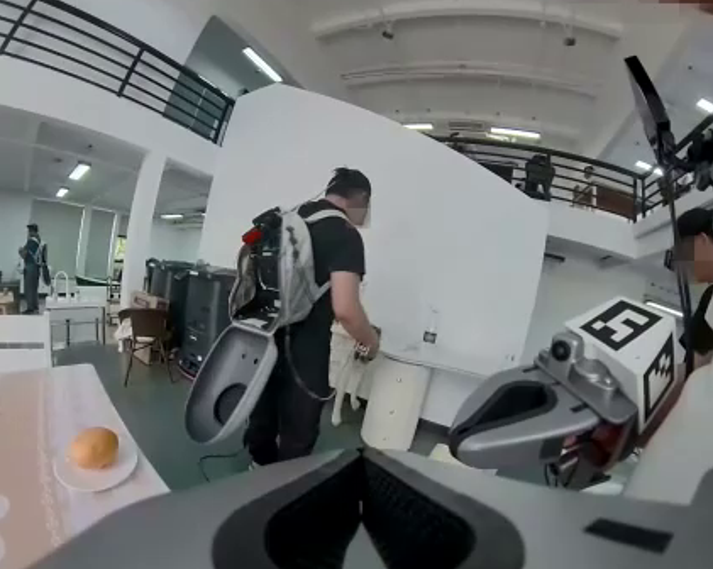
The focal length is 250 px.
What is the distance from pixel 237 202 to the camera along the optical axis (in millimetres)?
3150

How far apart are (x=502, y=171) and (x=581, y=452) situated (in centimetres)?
462.8

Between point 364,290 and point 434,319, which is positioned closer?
point 434,319

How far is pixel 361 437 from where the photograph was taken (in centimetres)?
173.5

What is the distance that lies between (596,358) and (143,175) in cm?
395.4

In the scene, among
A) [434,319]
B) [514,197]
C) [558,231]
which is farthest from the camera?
[558,231]

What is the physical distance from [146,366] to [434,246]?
3049 millimetres

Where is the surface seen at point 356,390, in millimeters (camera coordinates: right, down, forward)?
(-3, 1005, 2283)

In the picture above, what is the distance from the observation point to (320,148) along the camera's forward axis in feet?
8.989

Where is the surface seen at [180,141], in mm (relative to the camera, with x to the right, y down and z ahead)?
(-2328, -1989, 2906)

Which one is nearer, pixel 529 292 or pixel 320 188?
pixel 529 292

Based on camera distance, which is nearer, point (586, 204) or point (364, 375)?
point (364, 375)

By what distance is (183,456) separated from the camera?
3.792ft

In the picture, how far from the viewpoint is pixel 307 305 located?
886 millimetres

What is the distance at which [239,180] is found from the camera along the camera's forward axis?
318.7cm

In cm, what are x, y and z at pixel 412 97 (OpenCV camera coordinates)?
(146.3, -515.9, 627.3)

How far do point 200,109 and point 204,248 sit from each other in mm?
2152

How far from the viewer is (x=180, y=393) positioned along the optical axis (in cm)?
180.3

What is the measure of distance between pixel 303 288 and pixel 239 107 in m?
4.073

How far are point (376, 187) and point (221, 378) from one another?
2.161 meters

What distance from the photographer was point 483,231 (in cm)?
205.1

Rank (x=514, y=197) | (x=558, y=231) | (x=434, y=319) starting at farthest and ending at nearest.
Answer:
1. (x=558, y=231)
2. (x=514, y=197)
3. (x=434, y=319)

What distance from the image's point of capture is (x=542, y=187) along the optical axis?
363.5cm
